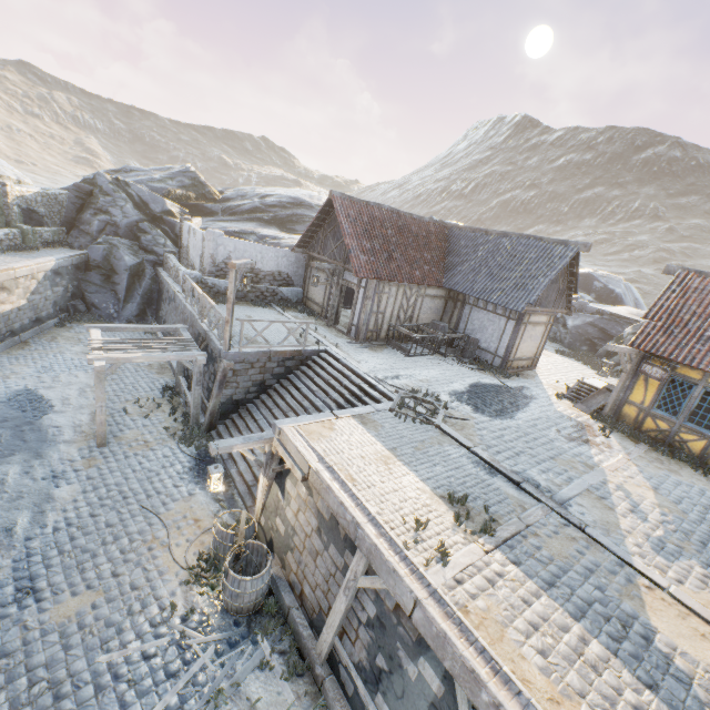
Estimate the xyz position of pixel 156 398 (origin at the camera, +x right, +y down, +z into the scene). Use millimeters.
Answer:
(-8062, 1784, 14453)

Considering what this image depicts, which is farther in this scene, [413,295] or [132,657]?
[413,295]

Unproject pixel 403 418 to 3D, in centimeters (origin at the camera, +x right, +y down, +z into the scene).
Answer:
(139, 184, 1026)

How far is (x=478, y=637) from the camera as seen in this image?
4738 mm

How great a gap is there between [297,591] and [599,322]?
83.2 ft

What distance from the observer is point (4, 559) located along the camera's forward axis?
7.59 metres

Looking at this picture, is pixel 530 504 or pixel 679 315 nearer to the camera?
pixel 530 504

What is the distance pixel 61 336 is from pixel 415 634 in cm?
2070

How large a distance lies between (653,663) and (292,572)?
20.8 feet

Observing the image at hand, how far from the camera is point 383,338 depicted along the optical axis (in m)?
16.8

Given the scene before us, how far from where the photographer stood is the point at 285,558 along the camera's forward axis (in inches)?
321

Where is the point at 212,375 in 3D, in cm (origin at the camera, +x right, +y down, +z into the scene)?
(-528, 76, 1315)

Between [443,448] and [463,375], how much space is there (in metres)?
6.26

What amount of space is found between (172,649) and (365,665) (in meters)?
3.72

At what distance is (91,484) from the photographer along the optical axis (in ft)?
32.4

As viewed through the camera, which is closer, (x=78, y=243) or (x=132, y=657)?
(x=132, y=657)

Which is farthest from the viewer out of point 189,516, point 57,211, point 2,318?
point 57,211

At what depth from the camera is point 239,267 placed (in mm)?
11266

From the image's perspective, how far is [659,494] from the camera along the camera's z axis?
30.3 ft

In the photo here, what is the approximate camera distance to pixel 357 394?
39.1ft

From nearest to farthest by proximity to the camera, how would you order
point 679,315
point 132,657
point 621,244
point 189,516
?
1. point 132,657
2. point 189,516
3. point 679,315
4. point 621,244

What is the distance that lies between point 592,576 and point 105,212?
28.0 m

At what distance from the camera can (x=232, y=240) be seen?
17719mm
